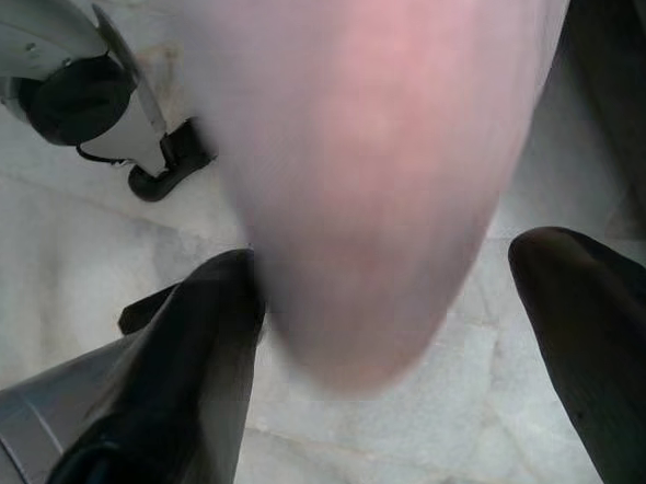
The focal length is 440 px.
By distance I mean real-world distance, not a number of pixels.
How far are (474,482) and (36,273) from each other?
0.75 m

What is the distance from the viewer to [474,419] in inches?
26.46

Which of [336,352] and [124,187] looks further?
[124,187]

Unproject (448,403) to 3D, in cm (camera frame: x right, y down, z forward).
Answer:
(18.7, 24.0, 65.9)

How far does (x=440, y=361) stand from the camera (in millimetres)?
661

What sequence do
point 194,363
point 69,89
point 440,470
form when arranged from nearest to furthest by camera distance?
1. point 194,363
2. point 69,89
3. point 440,470

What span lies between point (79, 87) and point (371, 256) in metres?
0.34

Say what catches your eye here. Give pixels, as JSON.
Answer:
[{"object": "pink pillow", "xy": [378, 166]}]

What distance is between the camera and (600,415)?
0.232 feet

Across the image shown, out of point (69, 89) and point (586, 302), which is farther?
point (69, 89)

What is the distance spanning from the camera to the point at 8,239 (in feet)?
2.28

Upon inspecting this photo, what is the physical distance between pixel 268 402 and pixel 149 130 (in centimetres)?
42.2

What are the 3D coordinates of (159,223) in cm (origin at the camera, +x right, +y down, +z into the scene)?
(-25.1, -2.9, 67.8)

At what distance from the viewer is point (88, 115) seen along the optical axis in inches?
13.82

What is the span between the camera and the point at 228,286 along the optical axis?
74mm

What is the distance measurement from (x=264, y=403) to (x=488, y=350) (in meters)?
0.35

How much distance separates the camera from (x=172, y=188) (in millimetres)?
661

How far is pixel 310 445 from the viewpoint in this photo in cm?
66.3
